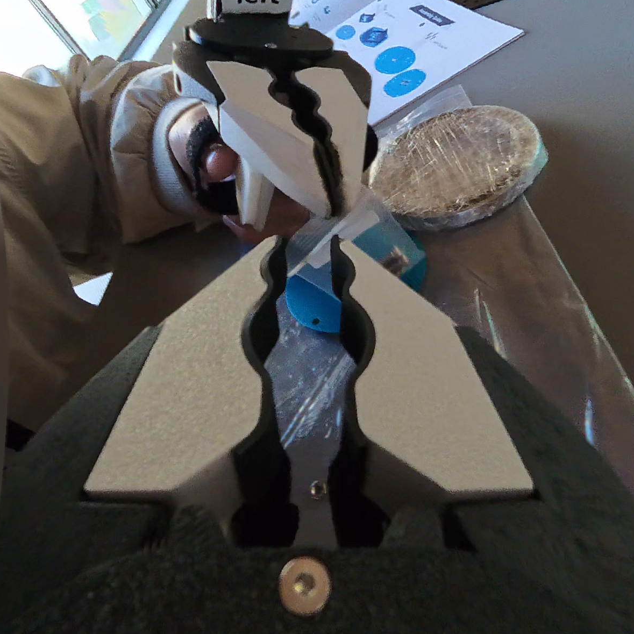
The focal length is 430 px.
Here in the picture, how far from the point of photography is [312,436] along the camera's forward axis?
20.0cm

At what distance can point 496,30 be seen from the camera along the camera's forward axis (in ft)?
1.037

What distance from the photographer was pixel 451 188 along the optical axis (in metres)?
0.232

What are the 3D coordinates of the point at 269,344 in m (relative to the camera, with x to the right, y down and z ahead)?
(-0.012, 0.006, 0.109)

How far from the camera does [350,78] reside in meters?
0.195

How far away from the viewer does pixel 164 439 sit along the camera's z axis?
0.072m

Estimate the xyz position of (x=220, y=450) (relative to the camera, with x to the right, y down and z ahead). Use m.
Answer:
(-0.015, 0.021, 0.070)

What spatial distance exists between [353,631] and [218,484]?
2.9cm

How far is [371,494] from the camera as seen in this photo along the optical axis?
76 millimetres

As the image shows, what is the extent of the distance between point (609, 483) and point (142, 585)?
0.214 feet

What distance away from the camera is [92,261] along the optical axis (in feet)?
1.338

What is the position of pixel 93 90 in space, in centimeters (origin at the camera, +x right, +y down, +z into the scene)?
(-19.2, -19.6, 35.8)

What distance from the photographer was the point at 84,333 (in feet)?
1.167

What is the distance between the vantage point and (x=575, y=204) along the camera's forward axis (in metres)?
0.206
